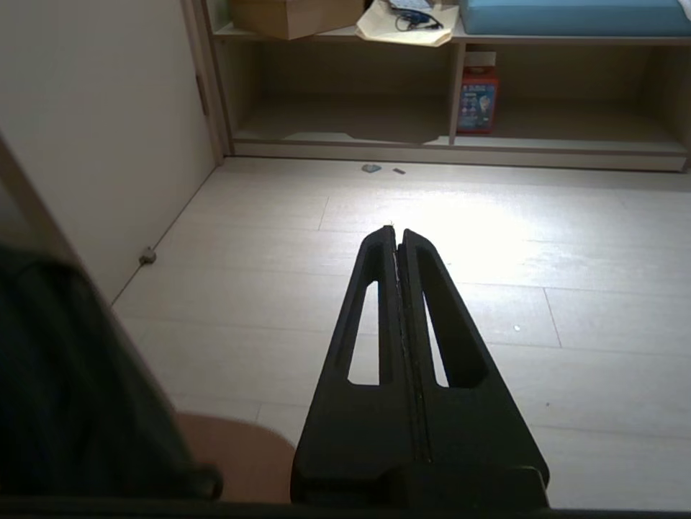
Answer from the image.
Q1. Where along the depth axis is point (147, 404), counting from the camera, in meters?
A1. Looks like 0.22 m.

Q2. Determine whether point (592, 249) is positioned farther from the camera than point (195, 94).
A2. No.

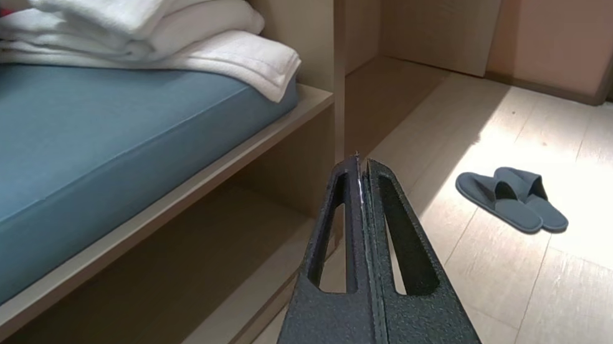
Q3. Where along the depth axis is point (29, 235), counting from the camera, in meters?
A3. Looks like 0.41 m.

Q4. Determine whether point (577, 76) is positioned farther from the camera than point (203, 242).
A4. Yes.

